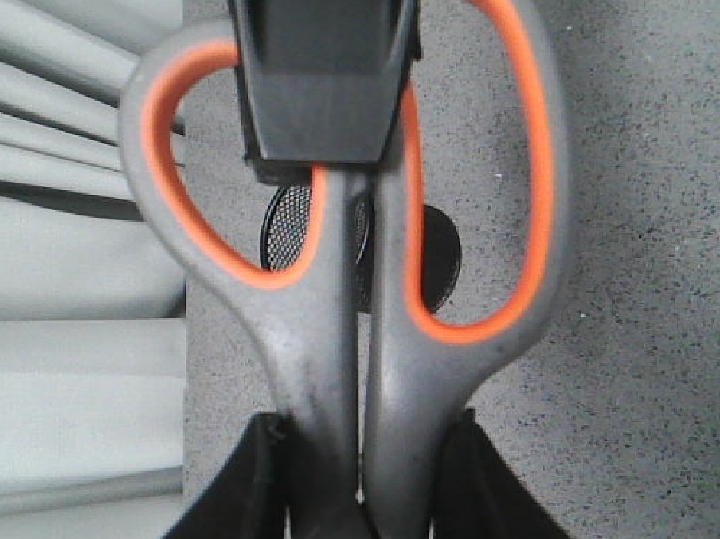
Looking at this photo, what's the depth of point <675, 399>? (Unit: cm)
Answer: 34.9
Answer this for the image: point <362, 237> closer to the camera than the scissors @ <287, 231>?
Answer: yep
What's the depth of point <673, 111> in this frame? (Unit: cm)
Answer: 38.2
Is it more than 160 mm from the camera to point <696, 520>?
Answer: yep
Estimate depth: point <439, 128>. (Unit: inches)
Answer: 18.9
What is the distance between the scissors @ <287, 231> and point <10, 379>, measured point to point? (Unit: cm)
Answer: 23.0
